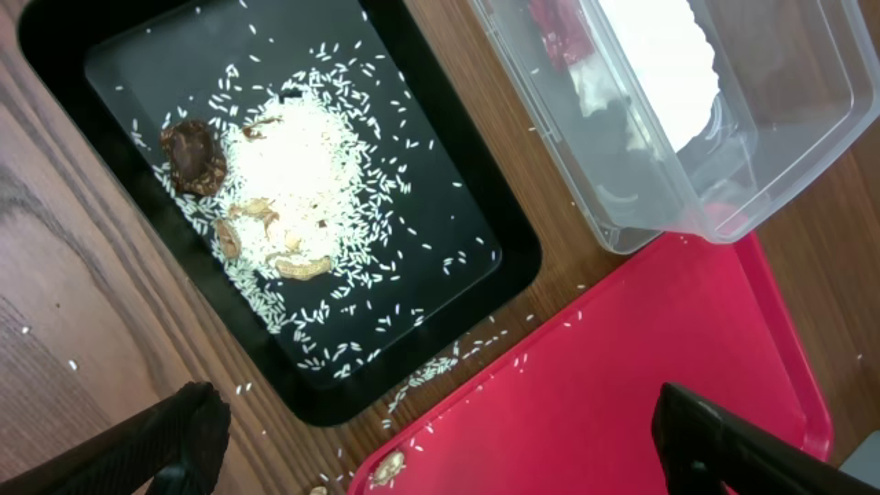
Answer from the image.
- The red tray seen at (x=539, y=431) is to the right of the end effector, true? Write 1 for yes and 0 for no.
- 1
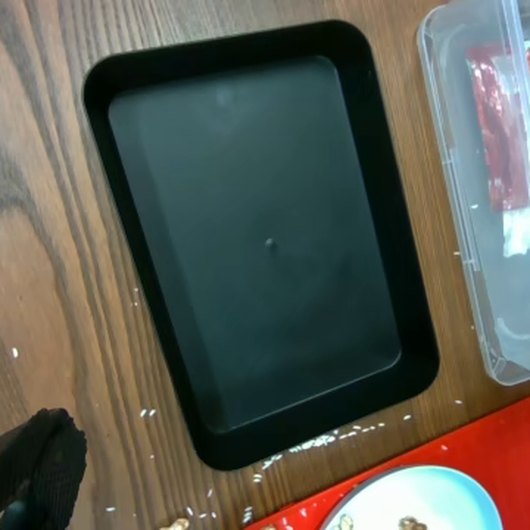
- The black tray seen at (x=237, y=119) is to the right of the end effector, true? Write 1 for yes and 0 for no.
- 0
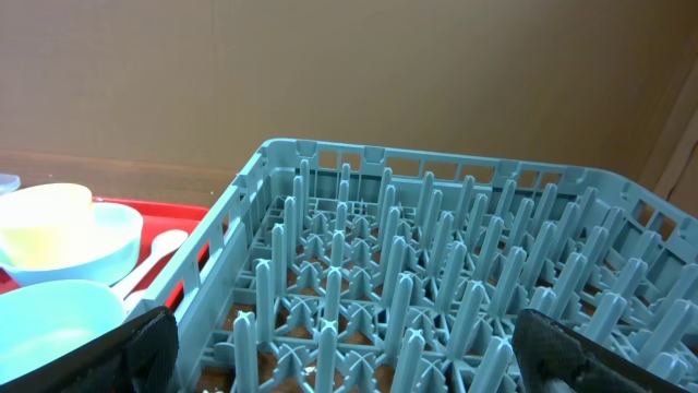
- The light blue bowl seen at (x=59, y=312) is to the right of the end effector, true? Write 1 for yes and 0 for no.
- 0
